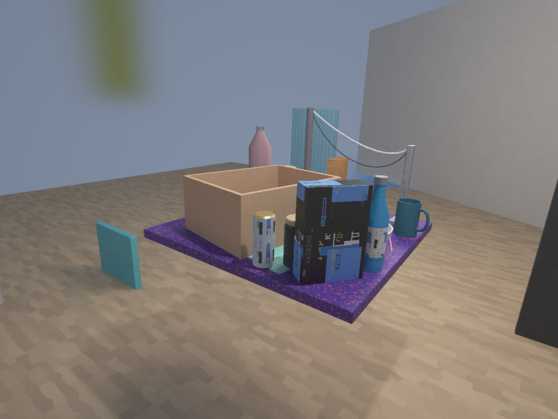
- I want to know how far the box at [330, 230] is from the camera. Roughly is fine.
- 696 mm.
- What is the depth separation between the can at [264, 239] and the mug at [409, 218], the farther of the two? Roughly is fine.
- 241 mm.
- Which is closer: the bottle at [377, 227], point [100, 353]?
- The bottle at [377, 227].
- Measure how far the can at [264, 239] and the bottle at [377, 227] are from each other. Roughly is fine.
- 266 mm.
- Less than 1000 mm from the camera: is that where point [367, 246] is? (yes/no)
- Yes.
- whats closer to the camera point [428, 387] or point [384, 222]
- Point [384, 222].
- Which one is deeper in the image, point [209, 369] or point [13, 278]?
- Point [13, 278].
